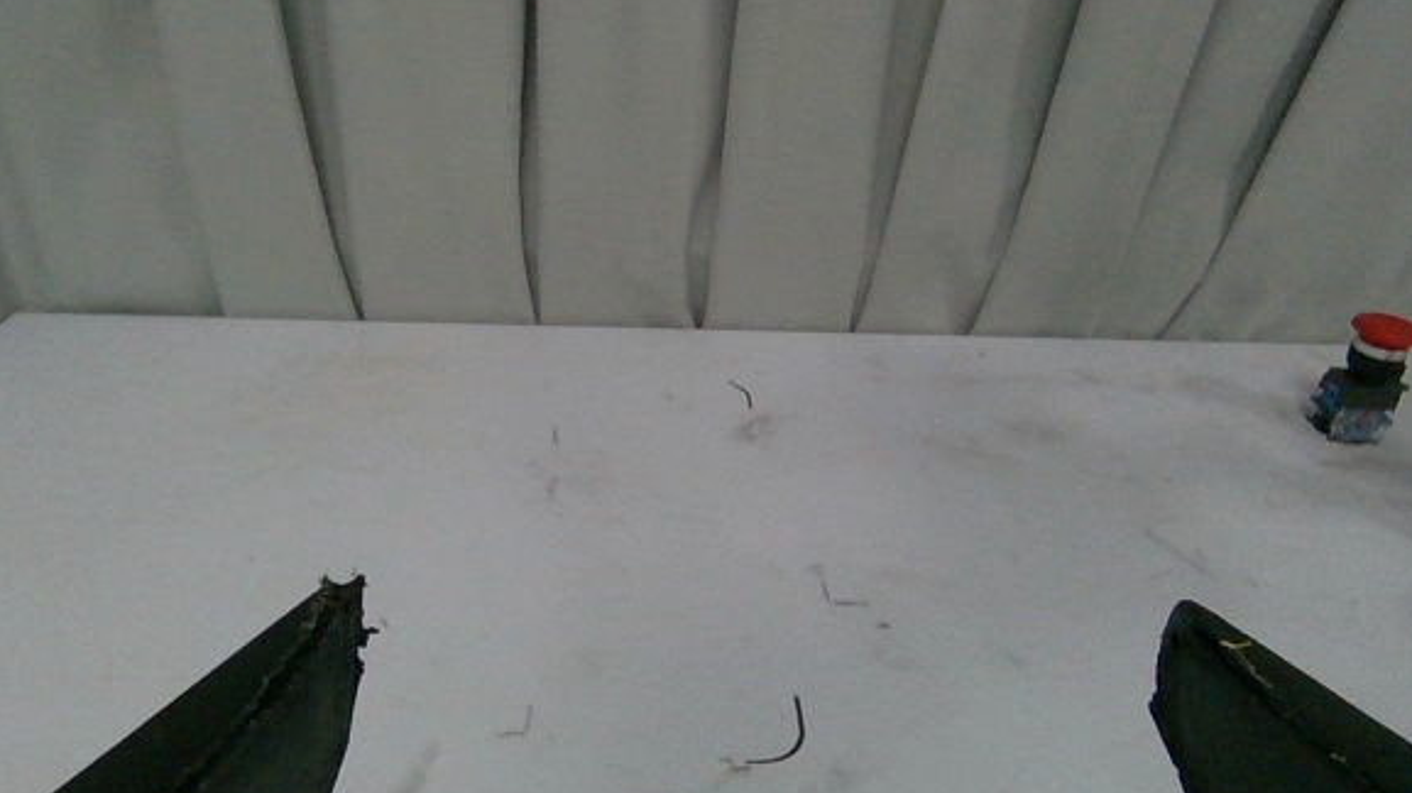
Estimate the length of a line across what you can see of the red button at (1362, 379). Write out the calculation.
Real size ≈ 8.2 cm
Endpoints: (1338, 440), (1389, 313)
Size in the image = √((1389 − 1338)² + (440 − 313)²) = 137 px
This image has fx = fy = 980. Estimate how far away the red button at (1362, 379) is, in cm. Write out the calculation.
Depth = focal length × real size ÷ size in the image = 980 × 8.2 ÷ 137 = 58.7 cm
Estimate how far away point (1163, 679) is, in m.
0.100
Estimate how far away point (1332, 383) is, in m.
0.604
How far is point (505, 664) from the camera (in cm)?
42.7
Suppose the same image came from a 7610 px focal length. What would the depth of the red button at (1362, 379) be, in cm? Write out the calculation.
Depth = focal length × real size ÷ size in the image = 7610 × 8.2 ÷ 137 = 455.5 cm
